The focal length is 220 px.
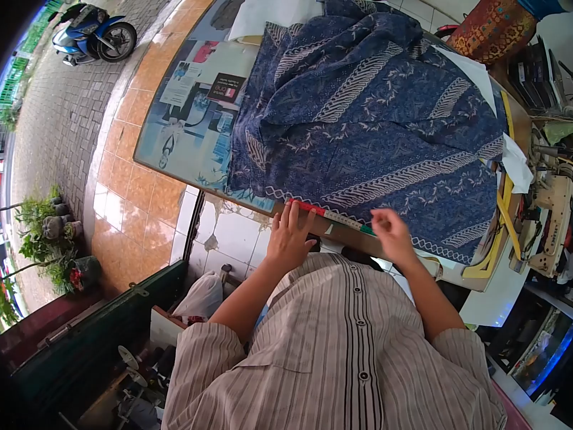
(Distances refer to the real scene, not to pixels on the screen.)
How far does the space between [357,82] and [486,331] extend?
183.8cm

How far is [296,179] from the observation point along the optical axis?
52.4cm

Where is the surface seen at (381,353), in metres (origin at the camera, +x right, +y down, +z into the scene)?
(0.121, 0.186, 0.232)

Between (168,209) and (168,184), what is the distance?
188 millimetres

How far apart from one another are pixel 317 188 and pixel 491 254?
25.20 inches

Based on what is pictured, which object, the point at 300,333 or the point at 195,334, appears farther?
the point at 195,334

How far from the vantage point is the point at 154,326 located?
73.5cm

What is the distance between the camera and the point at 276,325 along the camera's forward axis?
12.39 inches

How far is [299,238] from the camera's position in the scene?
0.48 m

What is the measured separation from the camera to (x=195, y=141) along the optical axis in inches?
21.49

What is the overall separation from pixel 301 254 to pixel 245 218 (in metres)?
0.98

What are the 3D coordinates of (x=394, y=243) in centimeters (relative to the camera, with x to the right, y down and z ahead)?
(20.9, 5.7, 39.1)

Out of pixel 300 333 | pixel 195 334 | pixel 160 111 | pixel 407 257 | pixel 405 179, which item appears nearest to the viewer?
pixel 300 333

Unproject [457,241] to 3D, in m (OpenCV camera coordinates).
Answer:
(0.495, 0.080, 0.497)

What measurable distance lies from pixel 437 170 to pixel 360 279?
0.37 meters

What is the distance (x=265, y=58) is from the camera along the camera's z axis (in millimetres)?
455

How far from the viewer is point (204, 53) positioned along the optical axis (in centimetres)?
50.6

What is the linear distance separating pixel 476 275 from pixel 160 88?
1.20m

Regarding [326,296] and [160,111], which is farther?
[160,111]

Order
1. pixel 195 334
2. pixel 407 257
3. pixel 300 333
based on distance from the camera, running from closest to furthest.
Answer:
pixel 300 333, pixel 195 334, pixel 407 257

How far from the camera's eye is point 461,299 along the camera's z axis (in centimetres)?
62.4

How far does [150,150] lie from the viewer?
56.5cm
